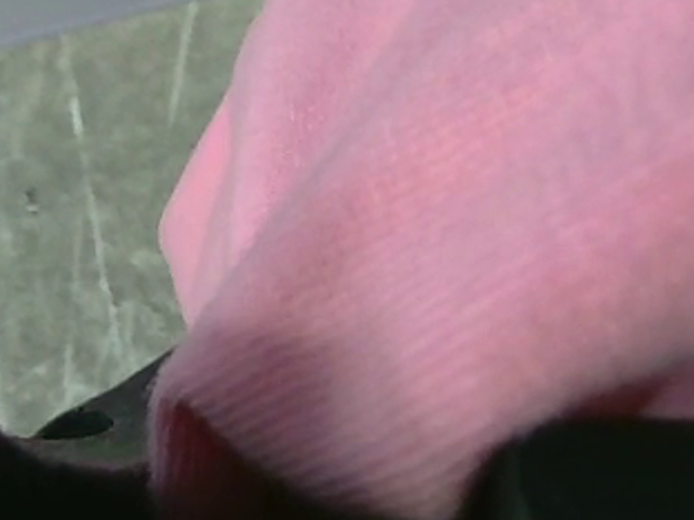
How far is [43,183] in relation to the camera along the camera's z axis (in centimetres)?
49.2

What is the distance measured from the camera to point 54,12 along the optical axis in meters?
0.447

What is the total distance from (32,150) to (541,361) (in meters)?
0.483

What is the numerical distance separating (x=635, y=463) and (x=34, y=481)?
22 mm

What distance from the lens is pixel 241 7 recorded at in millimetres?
418

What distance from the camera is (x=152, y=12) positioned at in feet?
1.463

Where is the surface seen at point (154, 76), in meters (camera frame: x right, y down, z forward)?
(-0.099, -0.095, 0.447)

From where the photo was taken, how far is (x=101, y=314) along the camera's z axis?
475mm

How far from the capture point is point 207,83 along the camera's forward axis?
0.431 m

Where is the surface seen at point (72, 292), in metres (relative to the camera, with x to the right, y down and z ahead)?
(-0.148, 0.016, 0.485)

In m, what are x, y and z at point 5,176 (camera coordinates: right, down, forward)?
(-0.196, -0.049, 0.508)

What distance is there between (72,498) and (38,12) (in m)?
0.457

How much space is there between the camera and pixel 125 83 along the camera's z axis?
0.457 meters

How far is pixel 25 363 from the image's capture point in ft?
1.663

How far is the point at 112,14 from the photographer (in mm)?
454

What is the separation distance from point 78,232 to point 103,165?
0.132 ft
